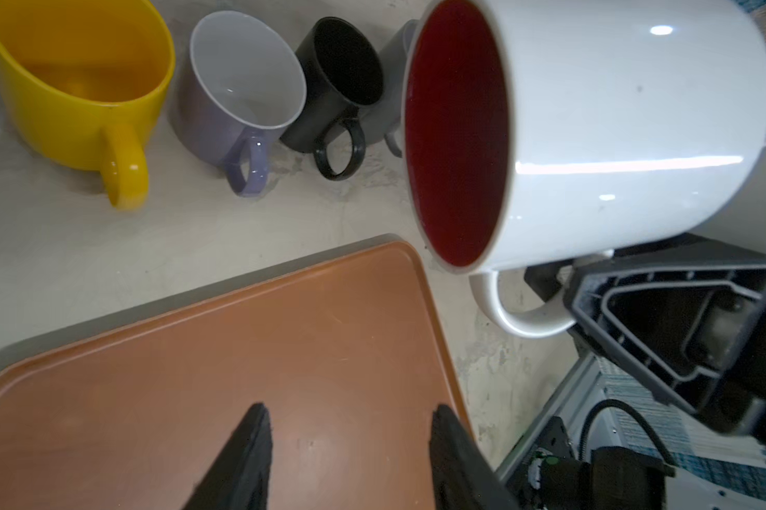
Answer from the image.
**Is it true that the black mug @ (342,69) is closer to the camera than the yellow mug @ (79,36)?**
no

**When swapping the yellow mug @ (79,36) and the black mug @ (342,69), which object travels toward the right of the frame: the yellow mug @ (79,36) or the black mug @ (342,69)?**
the yellow mug

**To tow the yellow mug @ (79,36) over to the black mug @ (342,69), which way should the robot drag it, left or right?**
right

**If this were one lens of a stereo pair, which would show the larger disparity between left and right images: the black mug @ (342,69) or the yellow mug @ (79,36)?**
the yellow mug

